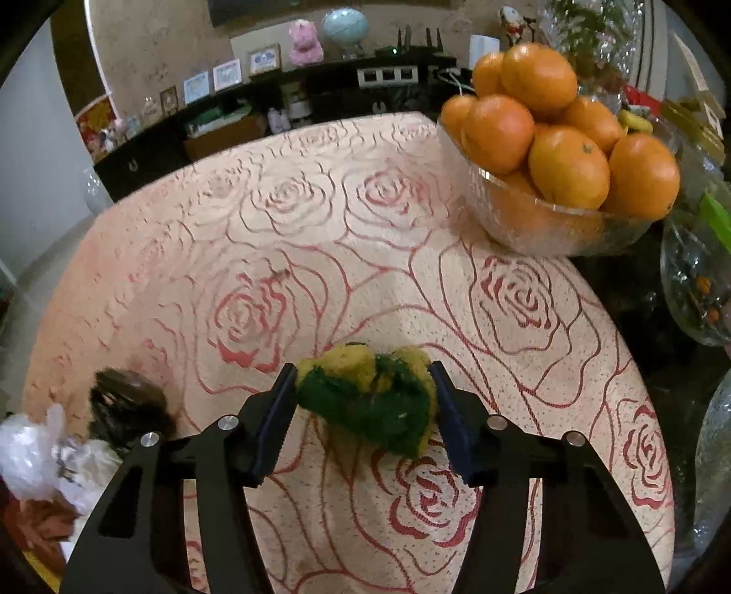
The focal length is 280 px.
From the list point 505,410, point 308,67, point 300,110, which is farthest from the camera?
point 300,110

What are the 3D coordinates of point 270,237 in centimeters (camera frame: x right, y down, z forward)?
(-7.7, -5.2, 22.0)

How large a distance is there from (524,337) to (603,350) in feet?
0.202

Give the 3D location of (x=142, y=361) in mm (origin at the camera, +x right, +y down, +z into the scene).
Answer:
(-165, 45, 161)

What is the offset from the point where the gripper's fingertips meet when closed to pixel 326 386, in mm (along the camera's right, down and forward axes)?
(-15, -3, -23)

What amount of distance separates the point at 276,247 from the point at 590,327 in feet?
0.773

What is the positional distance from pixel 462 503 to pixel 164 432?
0.170 meters

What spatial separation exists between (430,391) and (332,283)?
107 millimetres

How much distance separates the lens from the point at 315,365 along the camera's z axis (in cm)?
11.1

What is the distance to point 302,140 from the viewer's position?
35.0 centimetres

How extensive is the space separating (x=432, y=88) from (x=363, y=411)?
3.914 feet

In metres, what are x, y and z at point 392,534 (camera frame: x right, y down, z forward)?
(0.013, 0.105, 0.095)

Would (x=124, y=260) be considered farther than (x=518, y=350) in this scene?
Yes

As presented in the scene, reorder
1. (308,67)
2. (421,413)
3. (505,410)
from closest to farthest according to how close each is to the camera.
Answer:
1. (421,413)
2. (505,410)
3. (308,67)

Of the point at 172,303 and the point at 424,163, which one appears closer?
the point at 172,303

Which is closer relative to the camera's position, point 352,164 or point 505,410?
point 505,410

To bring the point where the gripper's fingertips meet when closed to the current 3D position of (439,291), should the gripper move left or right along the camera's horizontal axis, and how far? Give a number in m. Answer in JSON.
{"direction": "right", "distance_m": 0.046}

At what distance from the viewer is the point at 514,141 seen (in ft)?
0.386

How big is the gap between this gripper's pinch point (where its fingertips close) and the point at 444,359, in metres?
0.045

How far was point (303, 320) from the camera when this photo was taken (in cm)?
16.9

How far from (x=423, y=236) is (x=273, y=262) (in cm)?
11.3

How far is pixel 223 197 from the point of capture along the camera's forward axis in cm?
27.8

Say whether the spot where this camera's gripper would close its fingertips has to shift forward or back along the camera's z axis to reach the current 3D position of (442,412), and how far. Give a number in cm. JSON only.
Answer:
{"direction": "back", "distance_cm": 3.8}

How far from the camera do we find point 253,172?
303mm

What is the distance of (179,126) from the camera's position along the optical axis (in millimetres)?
856

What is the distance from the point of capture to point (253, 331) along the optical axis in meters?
0.168

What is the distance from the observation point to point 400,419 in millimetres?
96
